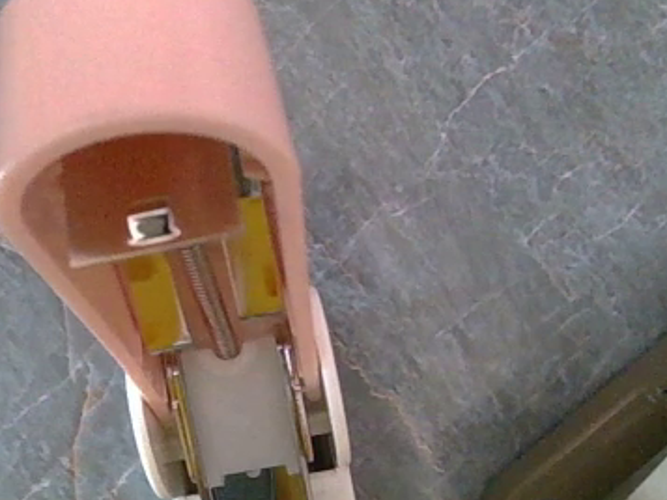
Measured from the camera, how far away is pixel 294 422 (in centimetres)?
9.8

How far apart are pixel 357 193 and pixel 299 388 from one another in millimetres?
35

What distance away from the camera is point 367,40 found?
11.7 centimetres

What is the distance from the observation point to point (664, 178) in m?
0.122

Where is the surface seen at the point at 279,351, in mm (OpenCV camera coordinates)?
(-7, 13, 95)

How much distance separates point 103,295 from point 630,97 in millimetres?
89

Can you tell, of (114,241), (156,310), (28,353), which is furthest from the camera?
(28,353)

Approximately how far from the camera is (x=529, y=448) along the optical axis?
121 millimetres

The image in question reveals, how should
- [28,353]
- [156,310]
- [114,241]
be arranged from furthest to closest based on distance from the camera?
[28,353] > [156,310] > [114,241]

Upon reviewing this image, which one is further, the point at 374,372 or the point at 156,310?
the point at 374,372

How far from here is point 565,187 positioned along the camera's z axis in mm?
121

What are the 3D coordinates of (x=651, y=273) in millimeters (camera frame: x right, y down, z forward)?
(50, 4, 122)

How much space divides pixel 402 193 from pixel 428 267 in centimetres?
1.3

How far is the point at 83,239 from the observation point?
2.28 inches

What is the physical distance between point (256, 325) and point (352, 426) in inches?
1.44

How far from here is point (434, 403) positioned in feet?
0.392

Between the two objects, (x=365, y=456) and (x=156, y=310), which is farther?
(x=365, y=456)

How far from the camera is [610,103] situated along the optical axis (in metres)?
0.121

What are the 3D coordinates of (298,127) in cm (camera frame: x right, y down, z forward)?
(-0.6, -1.9, 11.6)

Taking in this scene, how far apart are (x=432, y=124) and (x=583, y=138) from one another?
24mm

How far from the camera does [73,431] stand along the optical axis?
114 millimetres

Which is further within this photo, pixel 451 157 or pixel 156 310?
pixel 451 157
